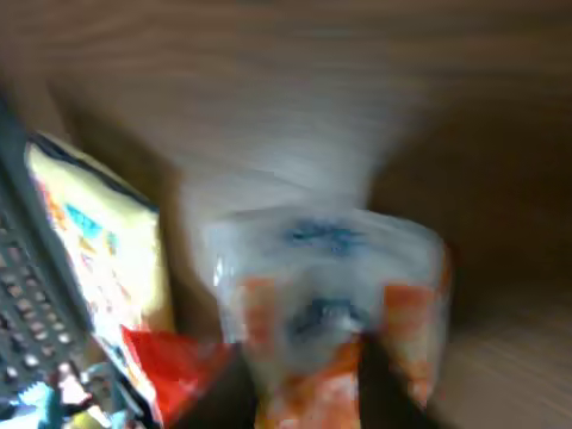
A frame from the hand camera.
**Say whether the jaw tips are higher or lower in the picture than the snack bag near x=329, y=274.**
In the picture, the jaw tips appear lower than the snack bag near x=329, y=274.

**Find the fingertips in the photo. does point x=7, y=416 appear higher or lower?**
Point x=7, y=416 is lower in the photo.

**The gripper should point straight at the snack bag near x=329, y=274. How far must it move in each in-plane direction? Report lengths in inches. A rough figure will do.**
That's 0 inches right and 1 inch up.

